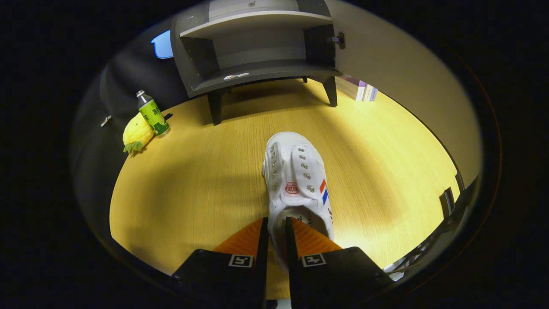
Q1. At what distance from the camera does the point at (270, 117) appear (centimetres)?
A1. 31.8

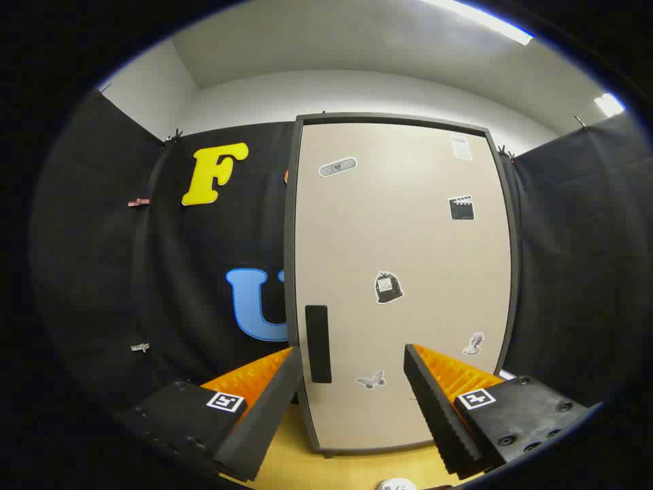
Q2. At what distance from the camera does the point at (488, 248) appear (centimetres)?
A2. 25.2

